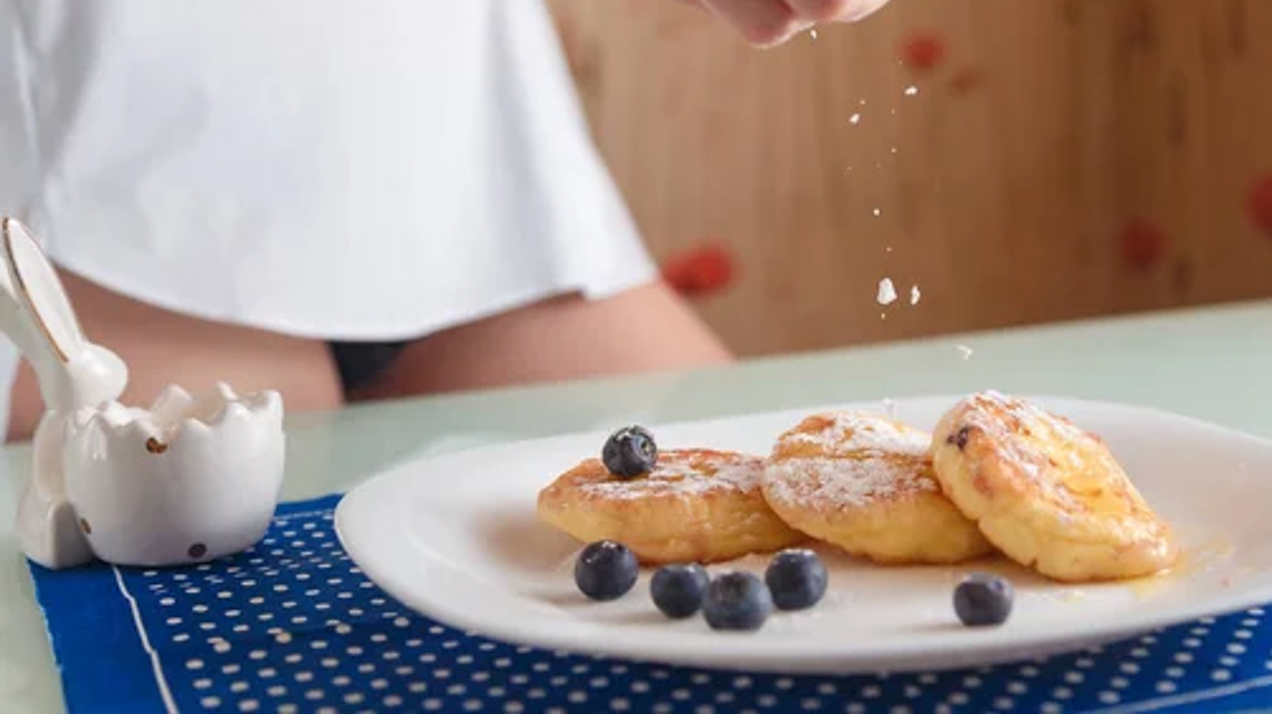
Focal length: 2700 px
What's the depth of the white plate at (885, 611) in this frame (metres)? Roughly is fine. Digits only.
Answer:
0.61
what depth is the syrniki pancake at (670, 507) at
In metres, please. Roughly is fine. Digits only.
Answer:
0.65
